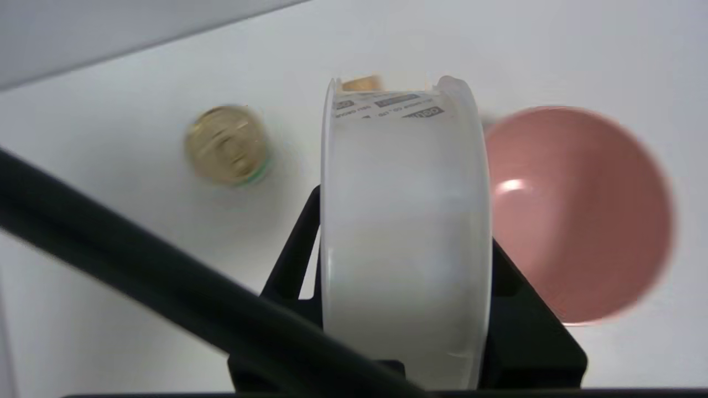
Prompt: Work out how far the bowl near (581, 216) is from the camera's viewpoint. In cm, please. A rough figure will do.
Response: About 29 cm from the camera.

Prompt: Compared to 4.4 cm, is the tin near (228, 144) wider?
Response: yes

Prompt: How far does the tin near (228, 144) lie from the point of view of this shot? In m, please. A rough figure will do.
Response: Roughly 0.30 m from the viewpoint.

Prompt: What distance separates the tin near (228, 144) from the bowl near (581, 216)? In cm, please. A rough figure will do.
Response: Estimated: 30 cm.

